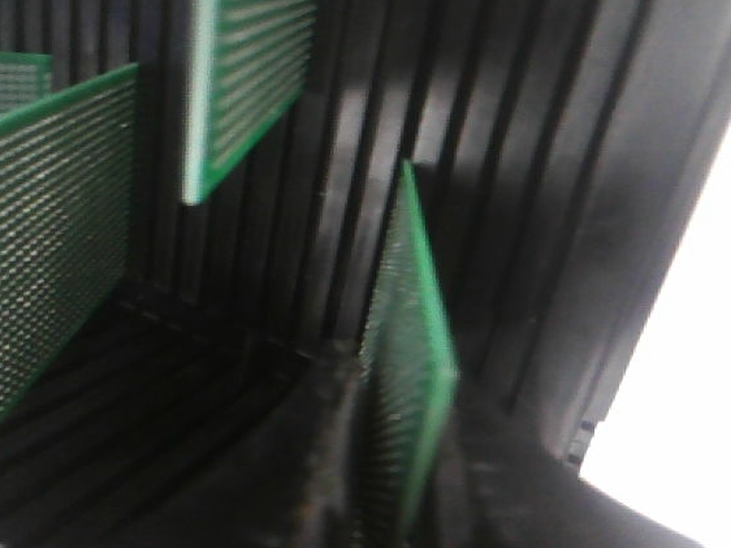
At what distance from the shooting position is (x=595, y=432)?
0.522ft

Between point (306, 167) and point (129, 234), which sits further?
point (129, 234)

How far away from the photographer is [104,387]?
156mm

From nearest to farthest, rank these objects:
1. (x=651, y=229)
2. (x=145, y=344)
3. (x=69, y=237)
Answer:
(x=651, y=229) → (x=69, y=237) → (x=145, y=344)

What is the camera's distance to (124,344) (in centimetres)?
17.4

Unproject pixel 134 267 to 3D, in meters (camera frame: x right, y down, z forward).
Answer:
(-0.066, -0.002, 0.185)

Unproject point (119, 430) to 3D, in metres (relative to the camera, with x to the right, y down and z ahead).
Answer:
(-0.054, 0.034, 0.144)

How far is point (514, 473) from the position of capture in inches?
2.86

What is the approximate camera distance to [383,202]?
0.483 ft

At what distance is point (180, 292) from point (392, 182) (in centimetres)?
7.3

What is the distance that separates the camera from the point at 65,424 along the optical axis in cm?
14.2

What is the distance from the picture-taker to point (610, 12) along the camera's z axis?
113 mm

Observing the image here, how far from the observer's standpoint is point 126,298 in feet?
0.627

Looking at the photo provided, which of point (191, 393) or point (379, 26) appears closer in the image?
point (379, 26)

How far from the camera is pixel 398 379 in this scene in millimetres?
91

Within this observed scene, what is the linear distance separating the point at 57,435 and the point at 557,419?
10.7cm

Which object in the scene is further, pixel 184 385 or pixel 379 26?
pixel 184 385

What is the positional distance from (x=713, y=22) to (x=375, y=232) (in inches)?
3.13

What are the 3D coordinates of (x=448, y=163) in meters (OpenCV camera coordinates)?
(0.018, -0.024, 0.138)

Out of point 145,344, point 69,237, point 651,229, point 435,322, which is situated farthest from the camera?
point 145,344

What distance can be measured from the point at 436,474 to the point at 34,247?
0.098 metres

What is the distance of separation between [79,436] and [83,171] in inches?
2.27

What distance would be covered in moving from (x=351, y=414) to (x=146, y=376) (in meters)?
0.090
